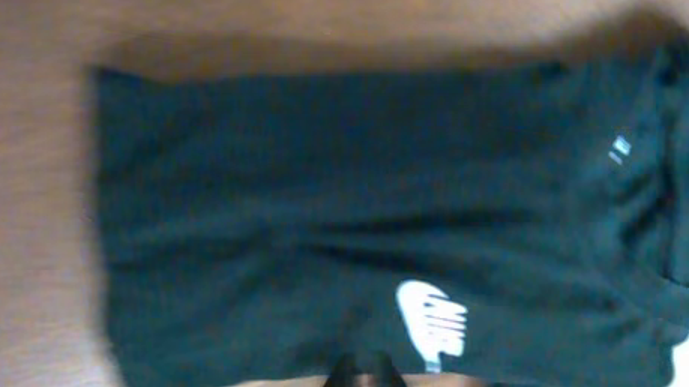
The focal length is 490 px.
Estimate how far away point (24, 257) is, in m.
0.216
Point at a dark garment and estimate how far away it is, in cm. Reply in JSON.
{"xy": [506, 186], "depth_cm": 21.5}
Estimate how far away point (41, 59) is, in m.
0.203
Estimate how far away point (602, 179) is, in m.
0.216
